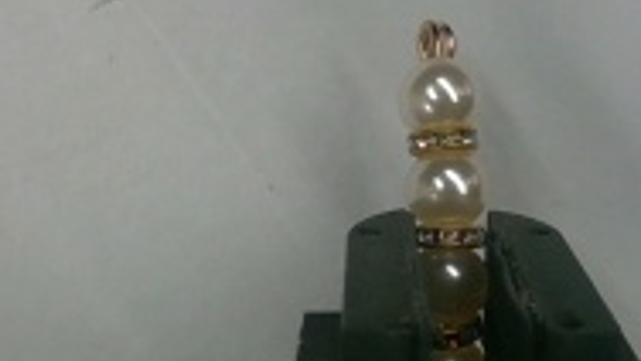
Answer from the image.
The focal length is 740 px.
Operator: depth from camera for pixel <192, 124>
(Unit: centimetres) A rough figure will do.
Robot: 13
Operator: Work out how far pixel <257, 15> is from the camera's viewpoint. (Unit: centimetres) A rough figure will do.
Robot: 14
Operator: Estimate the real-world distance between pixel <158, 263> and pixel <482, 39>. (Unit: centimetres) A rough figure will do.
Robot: 7
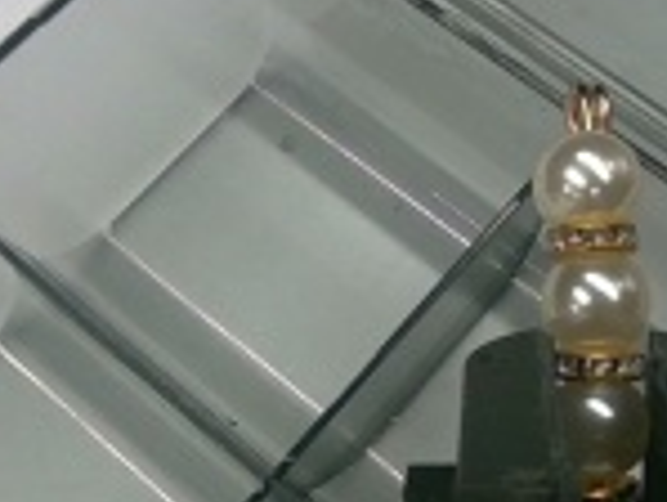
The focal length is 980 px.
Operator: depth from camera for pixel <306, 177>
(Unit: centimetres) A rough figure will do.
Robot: 17
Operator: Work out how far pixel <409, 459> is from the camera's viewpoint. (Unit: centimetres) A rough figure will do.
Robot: 15
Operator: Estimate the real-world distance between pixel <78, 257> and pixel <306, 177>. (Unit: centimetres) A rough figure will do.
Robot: 4
